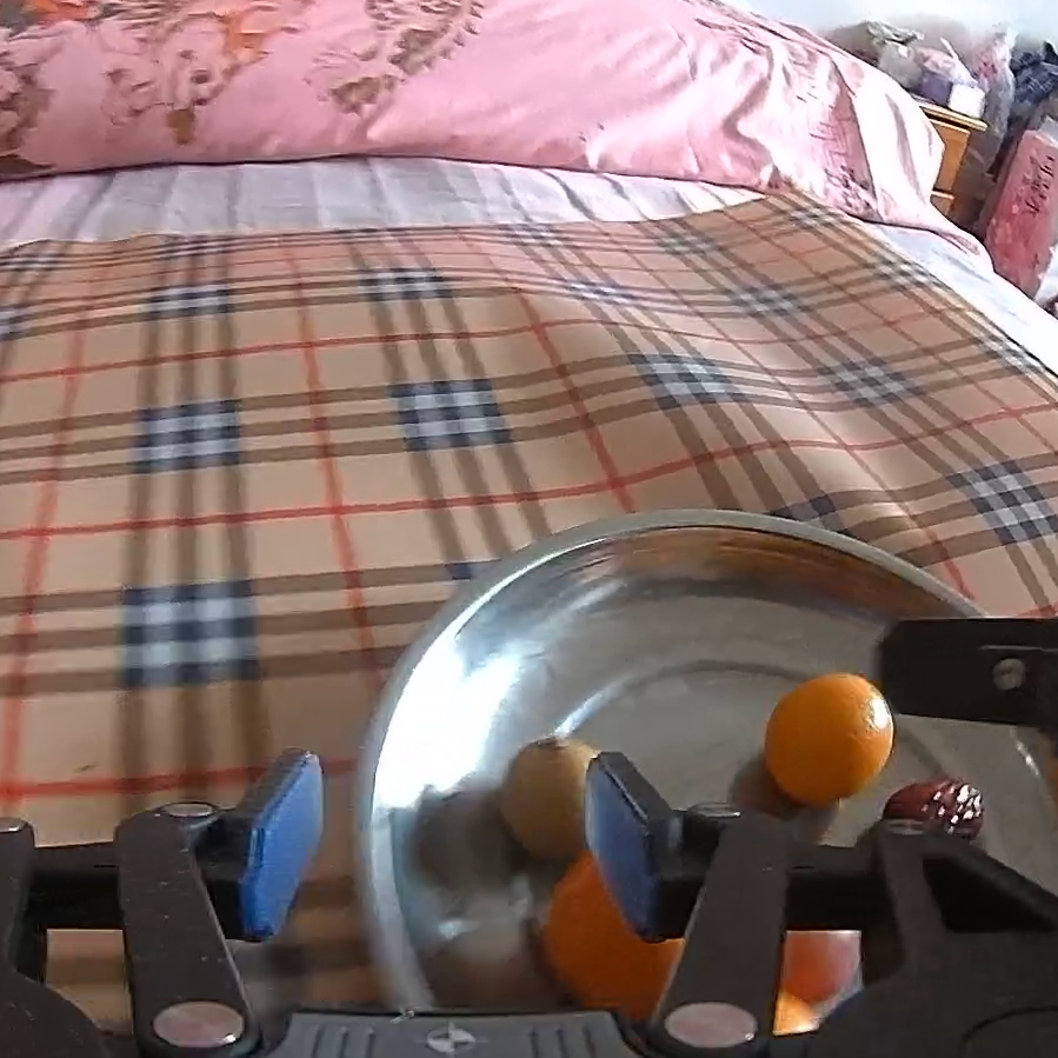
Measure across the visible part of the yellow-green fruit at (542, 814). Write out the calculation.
Actual span ≈ 2.8 cm
Opposite edges: (537, 857), (552, 738)
Span in pixels = √((552 − 537)² + (857 − 738)²) = 120 px
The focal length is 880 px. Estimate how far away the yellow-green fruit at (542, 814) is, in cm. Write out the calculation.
Depth = focal length × actual span ÷ span in pixels = 880 × 2.8 ÷ 120 = 20.5 cm
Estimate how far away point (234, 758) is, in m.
0.212
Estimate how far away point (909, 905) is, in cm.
7.3
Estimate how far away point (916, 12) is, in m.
1.772
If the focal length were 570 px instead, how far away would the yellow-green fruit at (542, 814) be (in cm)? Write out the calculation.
Depth = focal length × actual span ÷ span in pixels = 570 × 2.8 ÷ 120 = 13.3 cm
